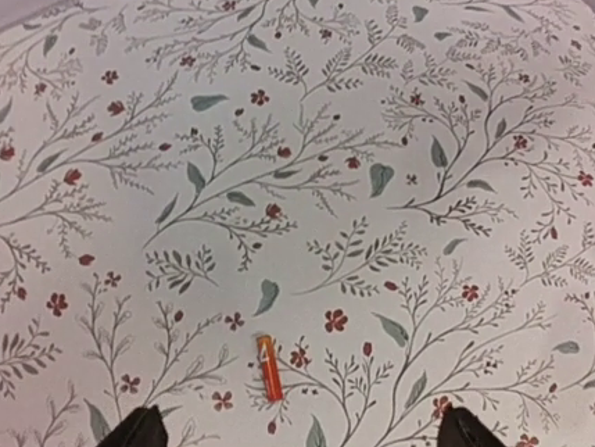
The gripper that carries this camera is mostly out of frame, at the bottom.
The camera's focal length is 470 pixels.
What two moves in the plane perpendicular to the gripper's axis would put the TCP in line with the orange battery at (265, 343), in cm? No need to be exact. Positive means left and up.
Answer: +2, -12
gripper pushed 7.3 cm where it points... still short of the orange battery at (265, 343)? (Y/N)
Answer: Y
